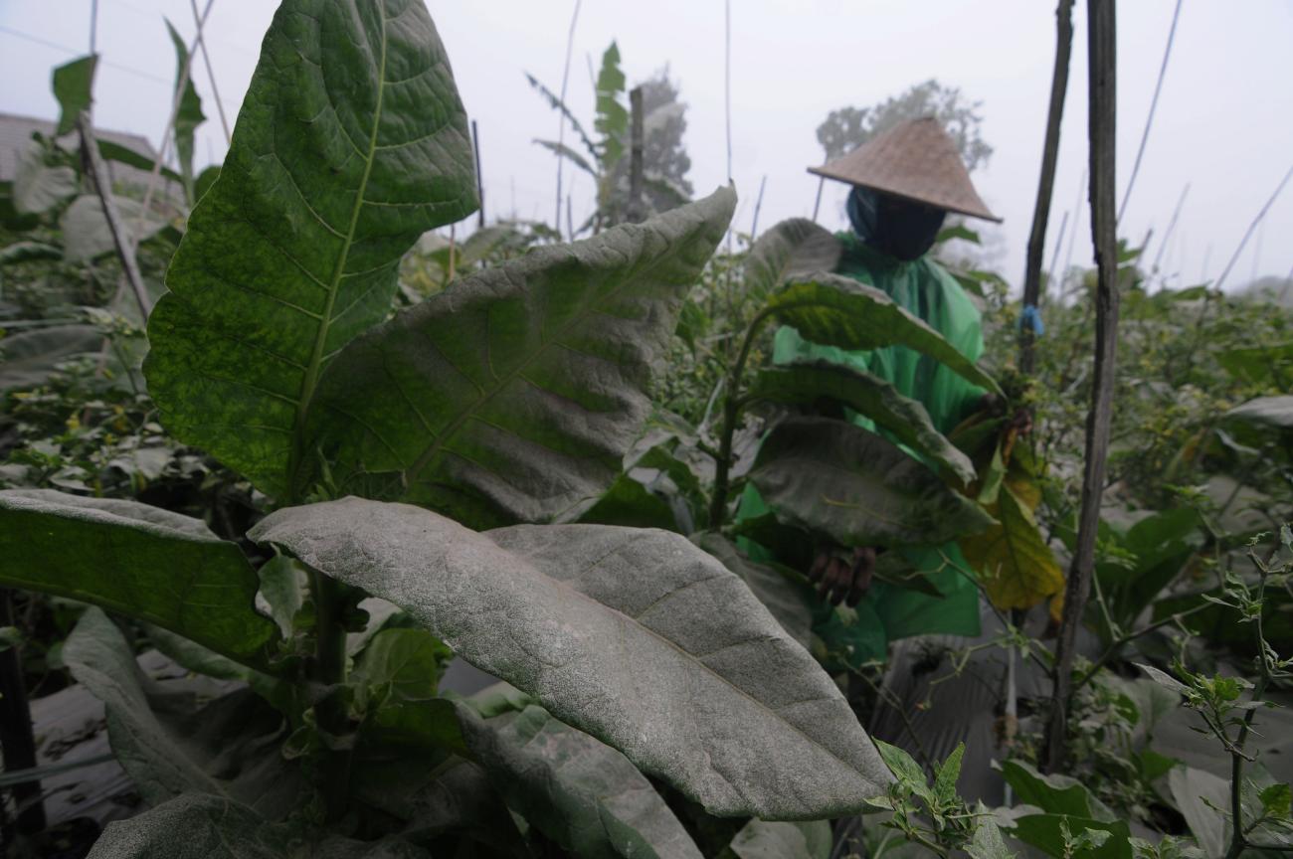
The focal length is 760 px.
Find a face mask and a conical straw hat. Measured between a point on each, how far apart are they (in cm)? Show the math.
Face mask: at (893, 224), depth ≈ 158.1 cm
Conical straw hat: at (912, 168), depth ≈ 155.2 cm
Offset across the image ≈ 10.9 cm
Depth offset = 158.1 - 155.2 = 2.9 cm
Distance = √(offset across the image² + depth offset²) = √(10.9² + 2.9²) = 11.3 cm
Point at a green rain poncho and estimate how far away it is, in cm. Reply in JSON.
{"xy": [943, 411], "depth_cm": 165.0}
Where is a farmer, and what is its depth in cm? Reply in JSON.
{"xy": [929, 292], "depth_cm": 170.3}
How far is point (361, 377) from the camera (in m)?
0.797
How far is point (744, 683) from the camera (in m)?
0.608
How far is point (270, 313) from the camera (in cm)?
76.9
